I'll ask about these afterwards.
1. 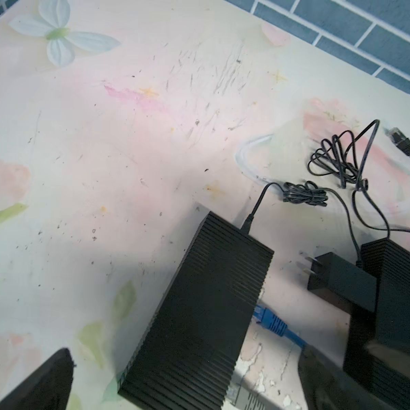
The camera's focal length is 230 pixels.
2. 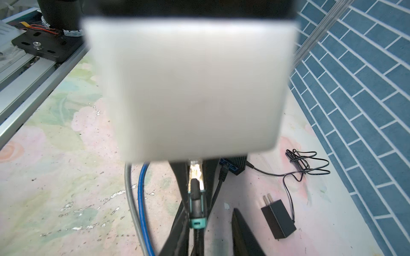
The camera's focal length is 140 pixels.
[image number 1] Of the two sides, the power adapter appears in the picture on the right.
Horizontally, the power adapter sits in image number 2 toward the right.
